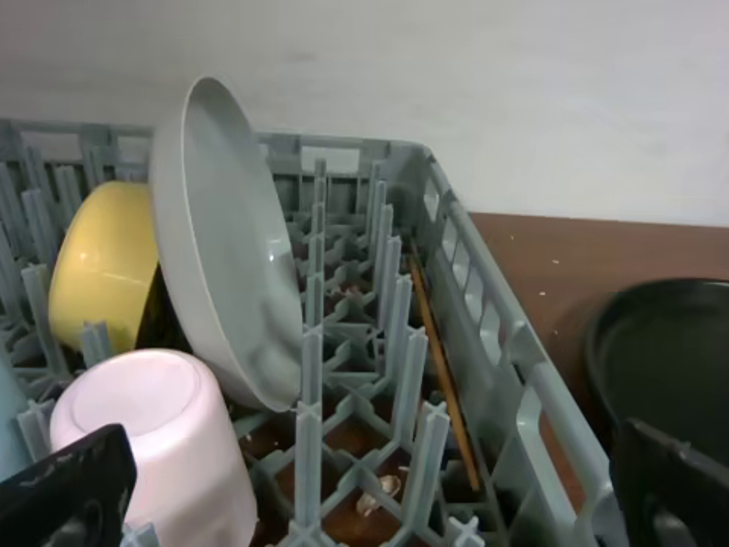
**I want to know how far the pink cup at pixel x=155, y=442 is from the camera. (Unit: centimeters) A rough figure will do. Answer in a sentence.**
The pink cup at pixel x=155, y=442 sits about 18cm away.

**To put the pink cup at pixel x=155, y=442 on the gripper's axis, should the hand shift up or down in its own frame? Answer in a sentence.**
Move the gripper down.

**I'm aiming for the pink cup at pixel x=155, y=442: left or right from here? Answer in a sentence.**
I'd say left.

